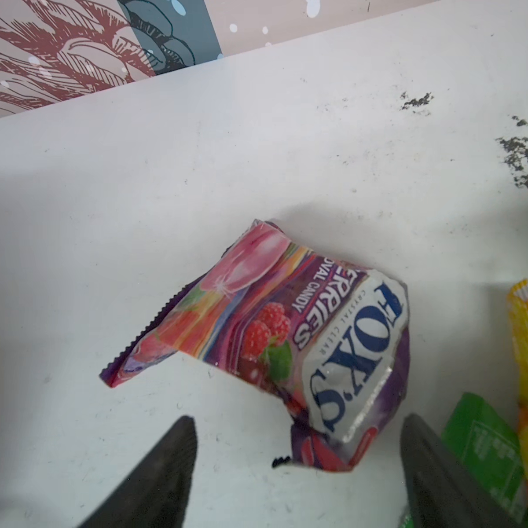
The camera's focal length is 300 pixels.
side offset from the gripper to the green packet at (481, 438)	8.0 centimeters to the right
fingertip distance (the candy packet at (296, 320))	3.4 centimeters
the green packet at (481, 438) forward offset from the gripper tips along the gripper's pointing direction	2.2 centimeters
